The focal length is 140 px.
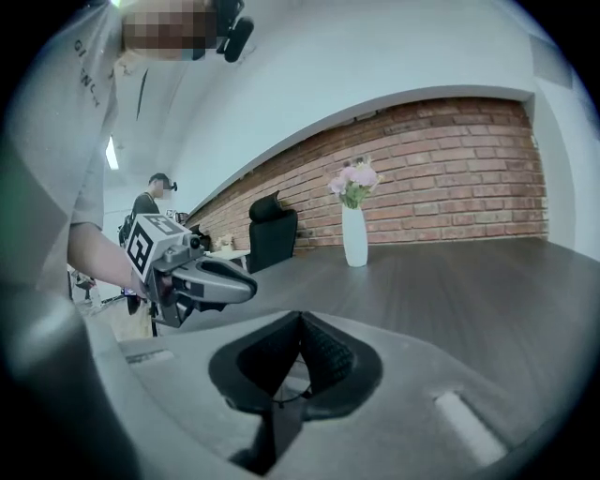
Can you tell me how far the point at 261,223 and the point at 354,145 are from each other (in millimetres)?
808

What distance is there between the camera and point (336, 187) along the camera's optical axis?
0.399 metres

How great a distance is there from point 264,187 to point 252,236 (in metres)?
0.416

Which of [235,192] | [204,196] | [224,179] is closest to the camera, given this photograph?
[224,179]

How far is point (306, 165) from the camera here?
85.3 cm

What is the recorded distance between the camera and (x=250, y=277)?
0.655 feet

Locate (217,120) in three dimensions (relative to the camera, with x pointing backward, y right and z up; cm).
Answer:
(-113.0, -91.7, 130.6)

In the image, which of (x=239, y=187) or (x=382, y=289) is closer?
(x=382, y=289)

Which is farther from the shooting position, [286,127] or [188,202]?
[188,202]

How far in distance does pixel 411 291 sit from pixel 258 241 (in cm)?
98.7

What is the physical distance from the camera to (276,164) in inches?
38.78

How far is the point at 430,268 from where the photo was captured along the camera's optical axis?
11.95 inches

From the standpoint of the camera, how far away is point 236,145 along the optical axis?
1.014 meters

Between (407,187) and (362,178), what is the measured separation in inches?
17.43

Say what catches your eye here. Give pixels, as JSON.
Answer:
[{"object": "glasses", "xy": [281, 393]}]

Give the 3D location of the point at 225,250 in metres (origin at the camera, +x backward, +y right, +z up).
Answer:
(-1.424, -0.833, -0.117)

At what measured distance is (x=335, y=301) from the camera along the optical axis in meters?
0.271

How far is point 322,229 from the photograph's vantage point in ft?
2.850
